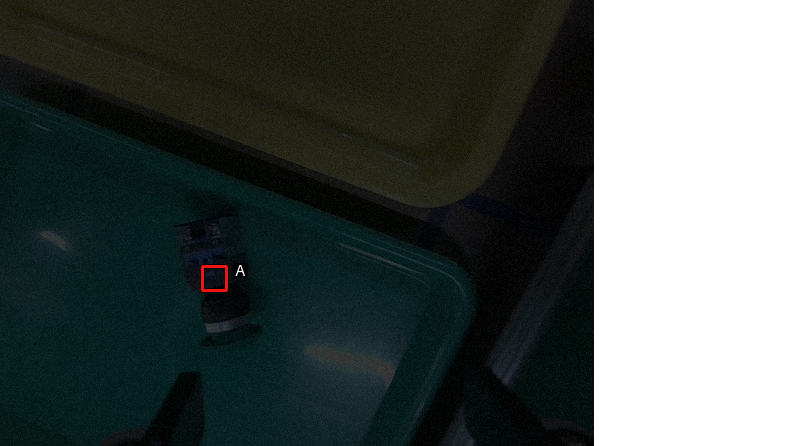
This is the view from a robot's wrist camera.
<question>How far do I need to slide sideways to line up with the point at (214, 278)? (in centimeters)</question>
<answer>6.0 centimeters left</answer>
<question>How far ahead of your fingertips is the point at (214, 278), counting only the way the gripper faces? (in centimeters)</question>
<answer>about 8.7 centimeters</answer>
